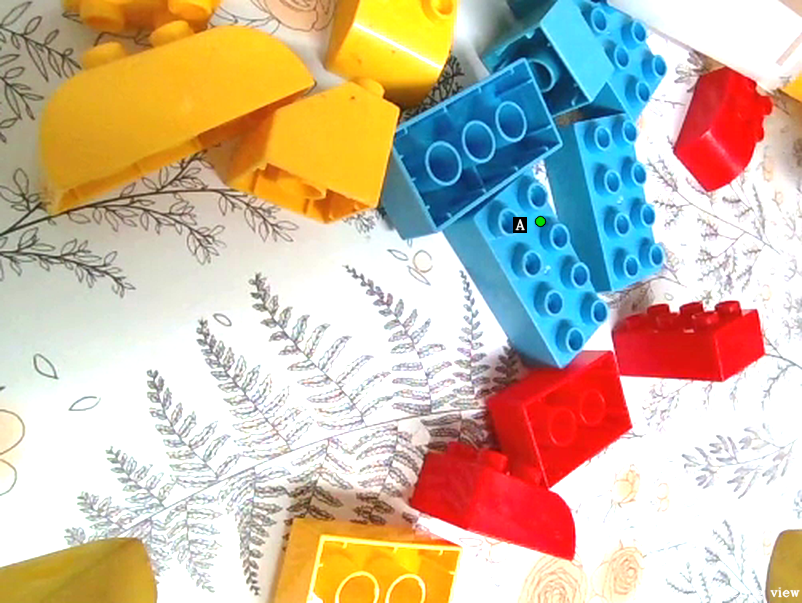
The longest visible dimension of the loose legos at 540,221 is 6 cm.
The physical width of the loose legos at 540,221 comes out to 4 cm.
